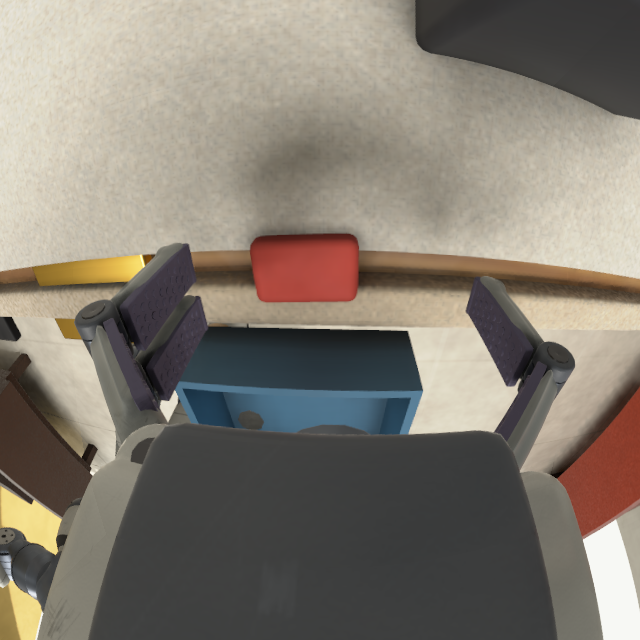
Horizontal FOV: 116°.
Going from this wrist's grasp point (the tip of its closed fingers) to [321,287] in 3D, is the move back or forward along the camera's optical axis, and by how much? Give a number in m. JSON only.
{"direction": "forward", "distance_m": 0.043}

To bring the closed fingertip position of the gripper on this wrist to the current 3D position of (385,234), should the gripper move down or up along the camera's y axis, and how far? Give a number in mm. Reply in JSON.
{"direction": "up", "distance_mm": 34}

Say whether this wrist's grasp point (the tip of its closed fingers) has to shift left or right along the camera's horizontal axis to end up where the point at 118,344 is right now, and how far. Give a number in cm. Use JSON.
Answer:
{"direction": "left", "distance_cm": 5.7}

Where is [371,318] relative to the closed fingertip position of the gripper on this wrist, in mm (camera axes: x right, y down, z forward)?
(25, 12, 59)

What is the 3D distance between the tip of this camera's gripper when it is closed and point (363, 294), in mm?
53

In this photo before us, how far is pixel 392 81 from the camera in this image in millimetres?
117

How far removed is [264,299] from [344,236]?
0.193 feet

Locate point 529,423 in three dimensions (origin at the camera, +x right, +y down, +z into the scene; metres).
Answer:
(0.053, 0.026, 0.064)

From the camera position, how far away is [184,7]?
0.300ft

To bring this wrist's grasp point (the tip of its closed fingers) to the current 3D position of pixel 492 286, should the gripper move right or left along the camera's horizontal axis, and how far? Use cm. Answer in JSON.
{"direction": "right", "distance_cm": 6.4}

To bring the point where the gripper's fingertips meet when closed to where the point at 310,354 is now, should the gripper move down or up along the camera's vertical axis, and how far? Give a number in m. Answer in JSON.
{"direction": "down", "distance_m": 0.035}

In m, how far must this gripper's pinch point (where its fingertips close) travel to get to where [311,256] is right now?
0.040

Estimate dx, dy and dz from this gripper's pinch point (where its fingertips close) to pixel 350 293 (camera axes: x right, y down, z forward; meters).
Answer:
(0.011, -0.002, 0.045)

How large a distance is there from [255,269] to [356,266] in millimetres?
56

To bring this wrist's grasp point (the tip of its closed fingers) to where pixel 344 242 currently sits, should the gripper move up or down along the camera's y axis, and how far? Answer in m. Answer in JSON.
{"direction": "up", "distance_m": 0.027}

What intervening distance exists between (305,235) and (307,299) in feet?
0.121

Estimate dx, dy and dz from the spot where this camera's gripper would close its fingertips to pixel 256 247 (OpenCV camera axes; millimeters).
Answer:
(-40, -26, 32)

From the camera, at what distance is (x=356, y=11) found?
96 millimetres

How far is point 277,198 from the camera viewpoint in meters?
0.157

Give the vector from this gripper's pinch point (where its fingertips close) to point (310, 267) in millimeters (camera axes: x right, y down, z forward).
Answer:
(-11, -15, 36)
